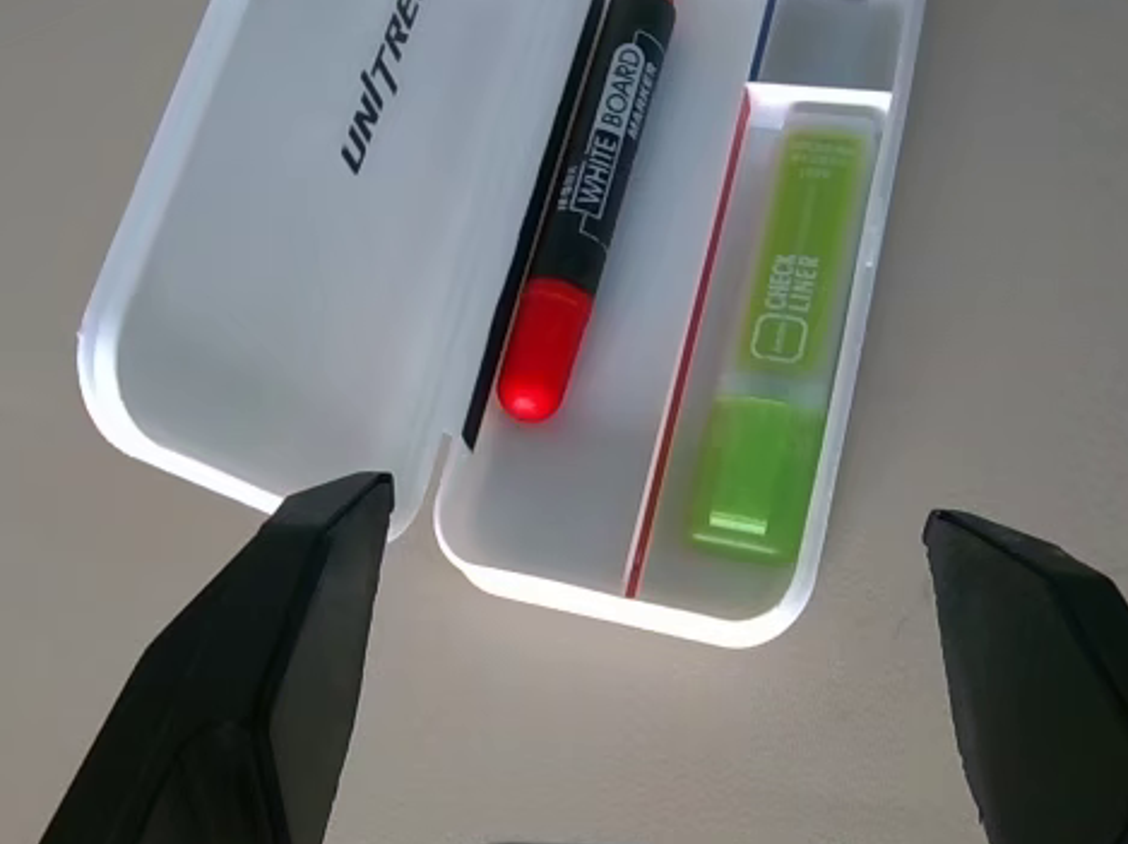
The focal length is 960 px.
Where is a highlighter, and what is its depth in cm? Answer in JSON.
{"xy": [758, 460], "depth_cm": 21.2}
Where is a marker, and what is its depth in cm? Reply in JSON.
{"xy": [640, 15], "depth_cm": 25.2}
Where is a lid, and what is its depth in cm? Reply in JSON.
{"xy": [304, 275], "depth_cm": 19.1}
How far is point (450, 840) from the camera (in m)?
0.214
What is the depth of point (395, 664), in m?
0.230
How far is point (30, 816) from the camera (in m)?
0.236
